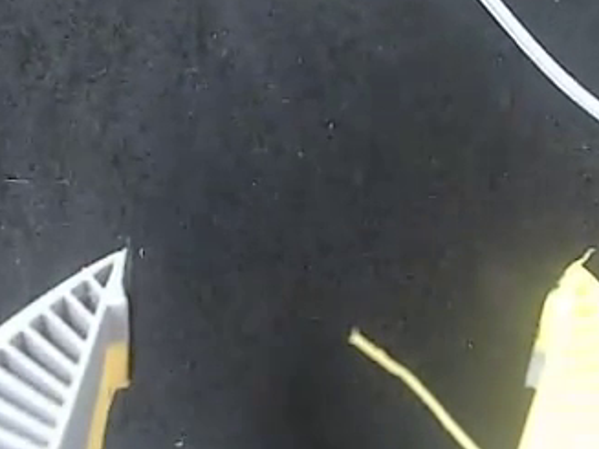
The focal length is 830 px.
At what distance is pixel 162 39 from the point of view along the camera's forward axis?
0.18 meters

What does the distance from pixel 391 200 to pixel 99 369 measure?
0.293 feet

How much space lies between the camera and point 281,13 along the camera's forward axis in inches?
7.24

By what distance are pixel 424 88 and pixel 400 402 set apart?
6.7 centimetres

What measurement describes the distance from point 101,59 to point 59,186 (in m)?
0.03

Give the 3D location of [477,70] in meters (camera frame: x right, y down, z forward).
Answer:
(0.040, -0.034, 0.188)

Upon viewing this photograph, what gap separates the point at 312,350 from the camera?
17.0cm

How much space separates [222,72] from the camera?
7.04 inches

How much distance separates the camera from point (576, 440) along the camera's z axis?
94 millimetres

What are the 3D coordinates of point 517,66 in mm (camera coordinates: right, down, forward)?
(49, -36, 190)

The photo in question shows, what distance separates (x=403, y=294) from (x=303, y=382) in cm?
2.8

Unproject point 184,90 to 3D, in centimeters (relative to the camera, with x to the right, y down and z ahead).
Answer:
(-2.5, -2.9, 17.7)

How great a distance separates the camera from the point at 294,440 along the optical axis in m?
0.17

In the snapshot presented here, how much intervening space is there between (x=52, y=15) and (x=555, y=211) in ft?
0.38

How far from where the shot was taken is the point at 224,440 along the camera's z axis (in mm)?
163

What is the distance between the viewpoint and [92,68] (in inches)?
6.87

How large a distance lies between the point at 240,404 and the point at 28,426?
77mm

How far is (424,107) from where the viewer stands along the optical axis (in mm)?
185
